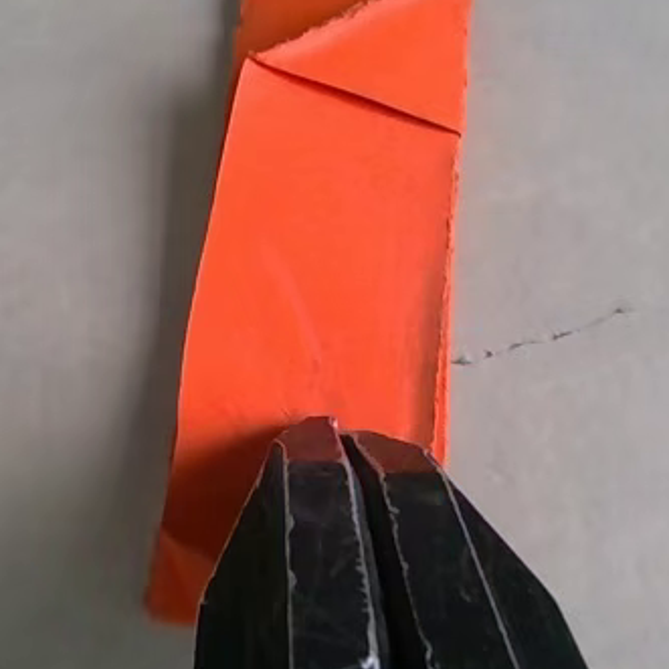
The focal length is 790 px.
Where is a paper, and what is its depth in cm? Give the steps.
Location: (322, 290)
Endpoints: (207, 237), (449, 274)
Size in pixels = √((449 - 207)² + (274 - 237)²) = 245 px
Real size ≈ 3.6 cm
Depth = focal length · real size / size in pixels = 790 · 3.6 / 245 = 11.6 cm
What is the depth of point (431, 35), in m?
0.131
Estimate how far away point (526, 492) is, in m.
0.110
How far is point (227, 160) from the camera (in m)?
0.117
